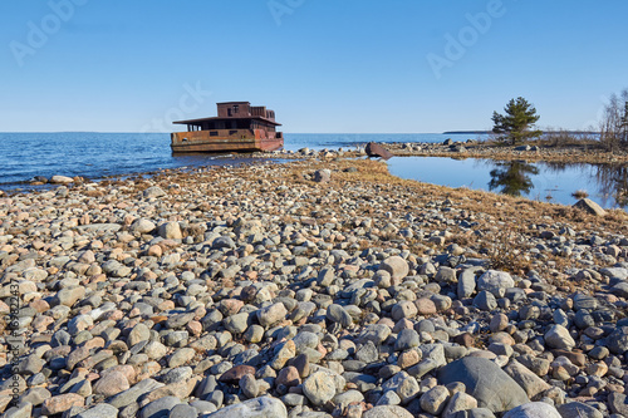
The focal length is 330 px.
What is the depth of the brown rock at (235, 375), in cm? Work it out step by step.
Edges: (220, 381), (252, 366)
Physical size: about 28.5 cm
Apparent size = sqrt((252 - 220)^2 + (381 - 366)^2) = 35 px
Distance from the camera = focal length * physical size / apparent size = 330 * 28.5 / 35 = 268.7 cm
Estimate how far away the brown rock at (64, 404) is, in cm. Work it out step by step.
Edges: (41, 410), (84, 397)
Physical size: about 31.3 cm
Apparent size = sqrt((84 - 41)^2 + (410 - 397)^2) = 45 px
Distance from the camera = focal length * physical size / apparent size = 330 * 31.3 / 45 = 229.5 cm
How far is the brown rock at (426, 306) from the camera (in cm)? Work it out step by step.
Edges: (415, 306), (435, 306)
Physical size: about 22.0 cm
Apparent size = 435 - 415 = 20 px
Distance from the camera = focal length * physical size / apparent size = 330 * 22.0 / 20 = 363.0 cm
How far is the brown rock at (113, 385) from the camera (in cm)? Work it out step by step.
Edges: (93, 391), (126, 376)
Physical size: about 28.2 cm
Apparent size = sqrt((126 - 93)^2 + (391 - 376)^2) = 36 px
Distance from the camera = focal length * physical size / apparent size = 330 * 28.2 / 36 = 258.5 cm
